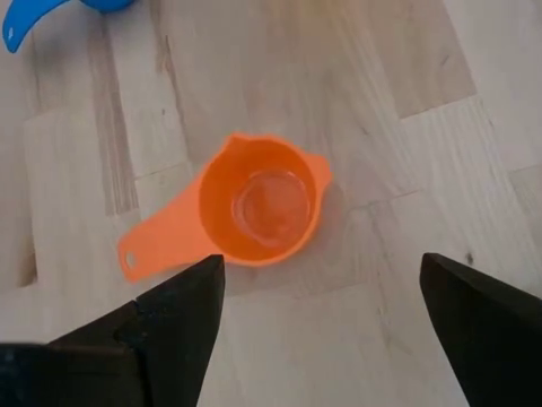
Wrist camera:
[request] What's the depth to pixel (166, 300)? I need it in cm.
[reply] 7.5
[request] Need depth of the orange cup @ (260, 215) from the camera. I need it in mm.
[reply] 236
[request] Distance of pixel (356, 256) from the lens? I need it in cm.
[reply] 21.9
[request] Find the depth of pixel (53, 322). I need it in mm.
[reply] 270
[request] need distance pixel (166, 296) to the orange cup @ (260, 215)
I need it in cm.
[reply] 16.1
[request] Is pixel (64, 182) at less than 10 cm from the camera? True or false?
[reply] false
